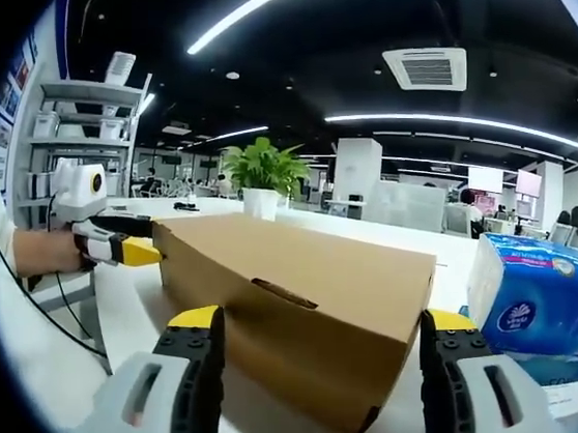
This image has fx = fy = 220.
[request] How far back from the lens is pixel x=374, y=327?
[reply] Depth: 7 cm.
[request] Checking: how far is pixel x=374, y=327 from pixel x=477, y=69?
[reply] It's about 315 cm.
[request] Depth difference? pixel x=186, y=84 vs. pixel x=477, y=69.
[reply] Just about 167 cm.
